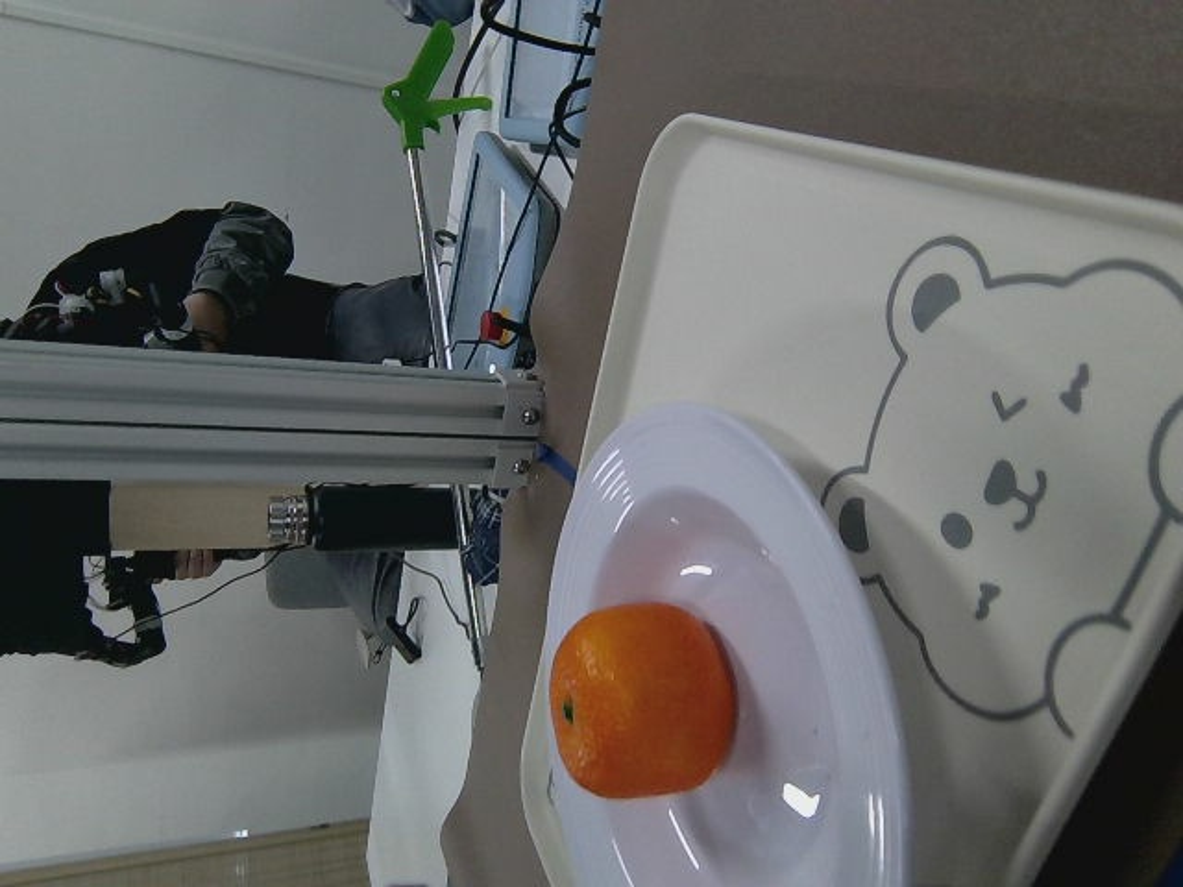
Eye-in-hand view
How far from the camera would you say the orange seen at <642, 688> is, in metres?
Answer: 0.290 m
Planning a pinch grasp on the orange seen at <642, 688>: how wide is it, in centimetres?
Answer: 6.6 cm
